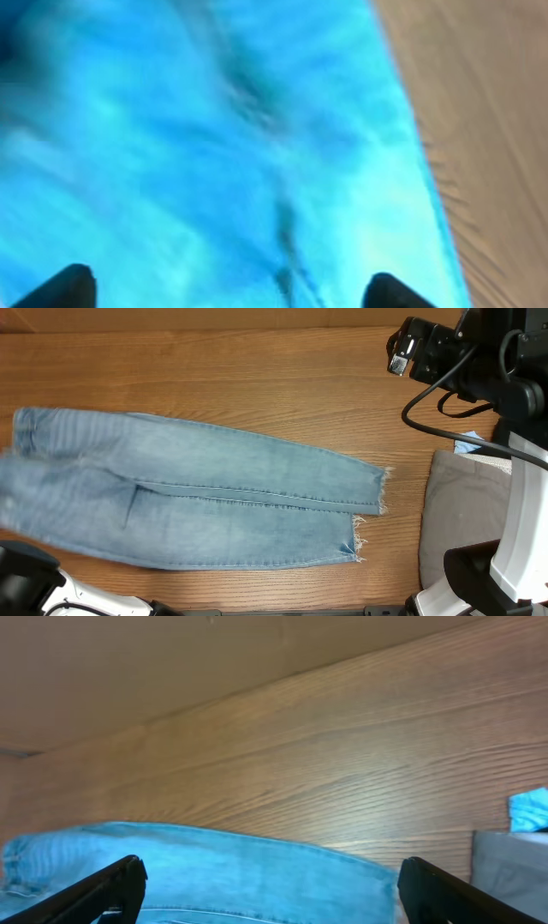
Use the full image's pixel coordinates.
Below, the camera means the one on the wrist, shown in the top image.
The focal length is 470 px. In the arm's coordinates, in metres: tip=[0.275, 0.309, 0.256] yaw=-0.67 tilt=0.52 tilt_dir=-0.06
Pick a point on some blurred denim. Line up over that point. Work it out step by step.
Blurred denim: pixel (202, 124)
Where the gripper would land: (74, 113)
Gap right in the image: about 0.098 m
Gap up in the image: about -0.014 m
Image right, in the arm's axes = (cos(yaw), sin(yaw)) = (cos(-0.67), sin(-0.67)) = (0.784, -0.621)
Image up, in the arm's axes = (-sin(yaw), cos(yaw)) = (0.621, 0.784)
Move = gap right * image right + gap up * image up = 0.098 * (0.784, -0.621) + (-0.014) * (0.621, 0.784) = (0.068, -0.072) m
Goal = tip + move = (0.275, 0.309) + (0.068, -0.072) = (0.343, 0.237) m
Distance to move = sqrt(0.068^2 + (-0.072)^2) = 0.099 m
Lined up to begin with (within 0.02 m)? 0.099 >= 0.02, so no
